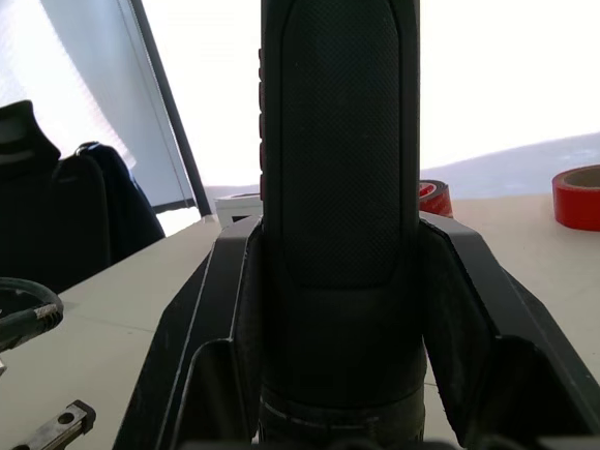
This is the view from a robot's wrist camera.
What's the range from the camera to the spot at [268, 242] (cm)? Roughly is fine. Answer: The spot at [268, 242] is at a depth of 8cm.
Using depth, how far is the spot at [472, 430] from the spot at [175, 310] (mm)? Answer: Between the spot at [472, 430] and the spot at [175, 310], the distance is 50mm.
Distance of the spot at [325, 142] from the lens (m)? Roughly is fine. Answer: The camera is separated from the spot at [325, 142] by 0.07m.
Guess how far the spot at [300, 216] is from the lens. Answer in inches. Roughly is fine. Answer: The distance between the lens and the spot at [300, 216] is 3in.
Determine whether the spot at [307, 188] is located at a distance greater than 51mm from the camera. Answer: yes
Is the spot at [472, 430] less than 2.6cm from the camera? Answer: no
